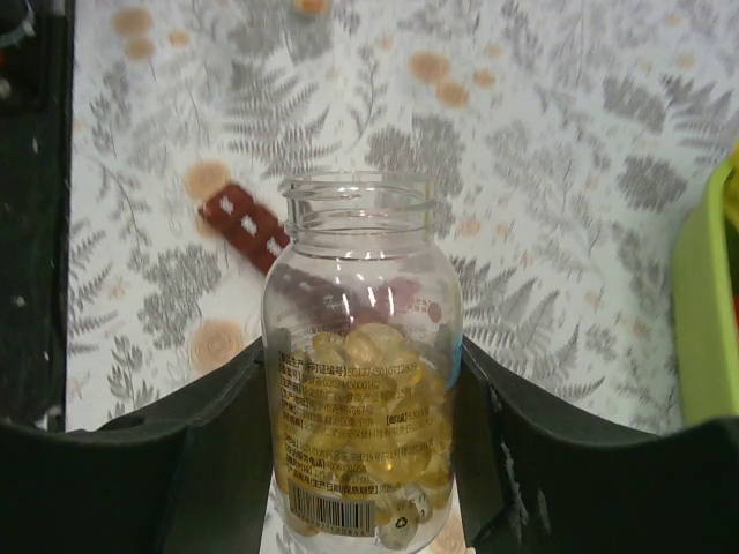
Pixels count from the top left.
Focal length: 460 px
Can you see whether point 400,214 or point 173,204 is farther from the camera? Point 173,204 is farther.
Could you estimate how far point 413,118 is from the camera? Maybe 0.416 metres.
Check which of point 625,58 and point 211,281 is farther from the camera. Point 625,58 is the farther one.
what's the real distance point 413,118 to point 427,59 About 0.076 metres apart.
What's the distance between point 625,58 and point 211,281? I get 0.452 metres.
